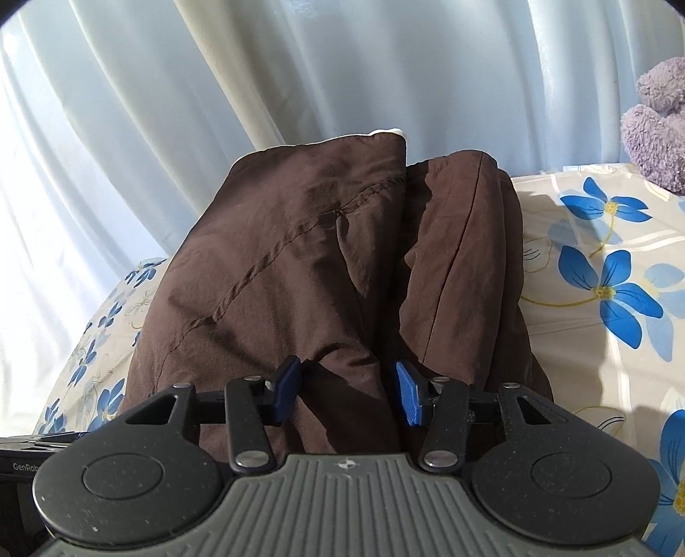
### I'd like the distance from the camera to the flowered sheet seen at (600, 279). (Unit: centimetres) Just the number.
17.4

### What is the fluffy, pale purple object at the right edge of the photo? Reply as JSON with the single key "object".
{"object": "plush toy"}

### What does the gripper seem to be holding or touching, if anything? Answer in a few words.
dark brown cloth

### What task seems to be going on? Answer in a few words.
handling or folding a piece of fabric

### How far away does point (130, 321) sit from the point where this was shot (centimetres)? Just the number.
48.6

